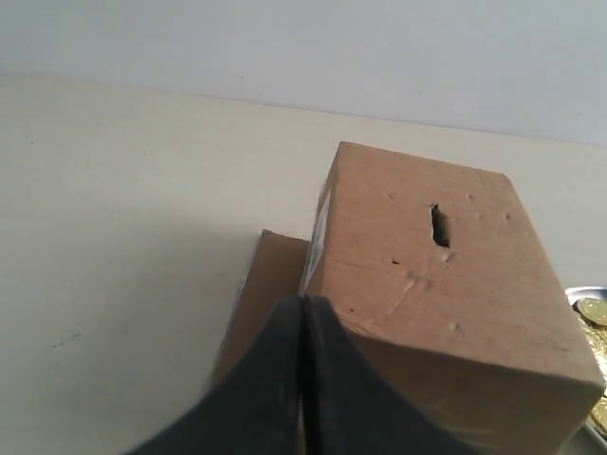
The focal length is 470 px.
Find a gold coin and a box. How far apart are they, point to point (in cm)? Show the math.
Gold coin: pixel (593, 308), depth ≈ 39.9 cm
Box: pixel (427, 256), depth ≈ 26.5 cm
Offset in the image plane ≈ 18.5 cm
Depth offset = 39.9 - 26.5 = 13.4 cm
Distance = √(offset in the image plane² + depth offset²) = √(18.5² + 13.4²) = 22.8 cm
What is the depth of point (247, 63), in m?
0.636
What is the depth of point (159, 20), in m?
0.598
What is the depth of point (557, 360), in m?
0.217
